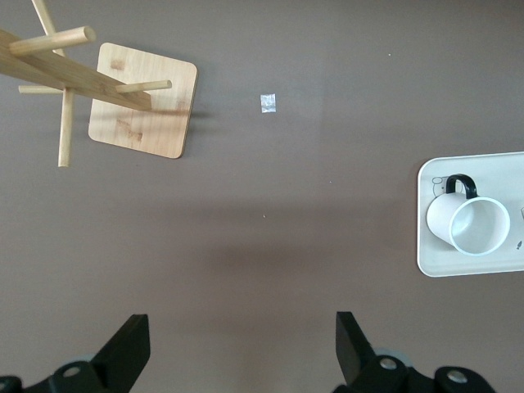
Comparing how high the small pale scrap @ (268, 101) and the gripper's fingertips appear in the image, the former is higher.
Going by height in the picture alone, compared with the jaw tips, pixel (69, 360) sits lower.
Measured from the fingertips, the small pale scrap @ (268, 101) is 43.7 centimeters away.
